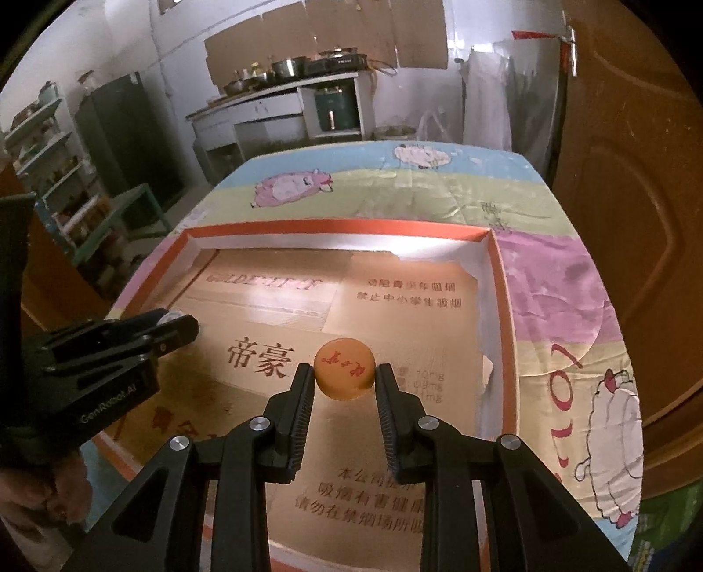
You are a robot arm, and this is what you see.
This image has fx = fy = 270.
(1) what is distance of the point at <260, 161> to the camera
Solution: Estimated at 45.9 cm.
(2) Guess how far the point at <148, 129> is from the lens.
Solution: Approximately 161.8 cm.
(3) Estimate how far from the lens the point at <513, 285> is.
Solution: Around 18.2 cm.
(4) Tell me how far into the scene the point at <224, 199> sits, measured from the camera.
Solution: 36.5 cm.
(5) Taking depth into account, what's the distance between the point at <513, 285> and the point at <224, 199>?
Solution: My estimate is 39.3 cm.
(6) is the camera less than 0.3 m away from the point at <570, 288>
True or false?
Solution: True
